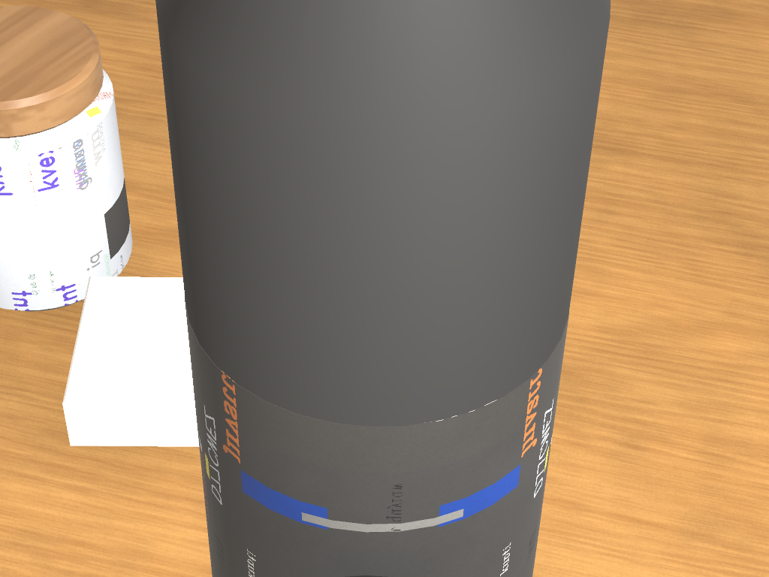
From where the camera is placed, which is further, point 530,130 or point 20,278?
point 20,278

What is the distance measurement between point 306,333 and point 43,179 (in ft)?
0.805

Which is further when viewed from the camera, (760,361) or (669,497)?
(760,361)

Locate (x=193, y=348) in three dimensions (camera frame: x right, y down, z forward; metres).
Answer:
(-0.043, 0.014, 0.332)

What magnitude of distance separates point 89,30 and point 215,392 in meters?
0.240

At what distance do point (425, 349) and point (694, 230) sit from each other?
1.080ft

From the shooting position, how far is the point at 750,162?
63.2 centimetres

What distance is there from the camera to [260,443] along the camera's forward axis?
322 mm

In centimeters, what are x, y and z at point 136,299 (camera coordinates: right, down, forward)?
(-8.9, 0.4, 52.8)

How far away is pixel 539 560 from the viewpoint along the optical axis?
0.474 m

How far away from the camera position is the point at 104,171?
1.736 ft

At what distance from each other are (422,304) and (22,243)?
10.93 inches

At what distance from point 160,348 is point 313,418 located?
212 mm

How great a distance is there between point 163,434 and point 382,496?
0.195m

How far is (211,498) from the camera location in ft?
1.185

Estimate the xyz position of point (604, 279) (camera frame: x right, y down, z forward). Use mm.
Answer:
(86, -4, 575)

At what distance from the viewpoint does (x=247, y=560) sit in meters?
0.356

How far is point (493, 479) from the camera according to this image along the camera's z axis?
13.03 inches

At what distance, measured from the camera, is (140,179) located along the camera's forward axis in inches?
24.27

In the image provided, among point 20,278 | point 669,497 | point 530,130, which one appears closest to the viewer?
point 530,130

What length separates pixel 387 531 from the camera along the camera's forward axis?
330 millimetres

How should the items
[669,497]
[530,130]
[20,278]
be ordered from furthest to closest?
1. [20,278]
2. [669,497]
3. [530,130]

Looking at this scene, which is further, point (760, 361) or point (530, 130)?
point (760, 361)
